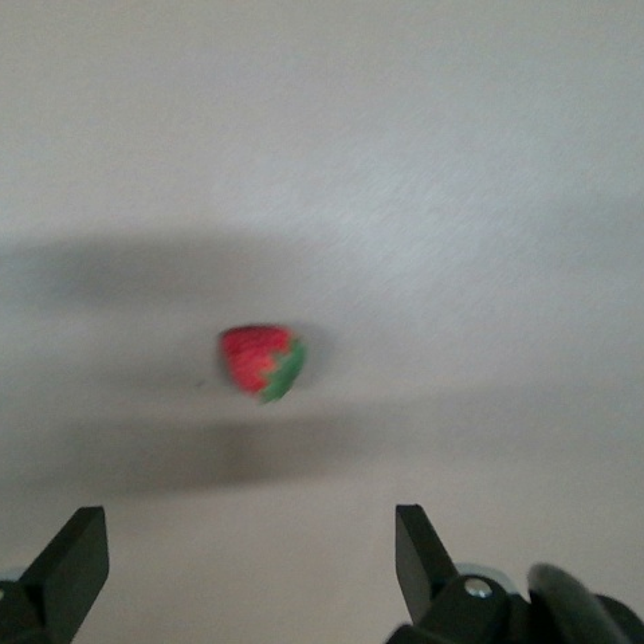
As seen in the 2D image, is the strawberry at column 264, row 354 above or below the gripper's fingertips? Above.
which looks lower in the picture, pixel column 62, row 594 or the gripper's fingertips Pixel column 62, row 594.
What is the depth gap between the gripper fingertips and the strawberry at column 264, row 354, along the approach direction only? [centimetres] 5.1 centimetres.
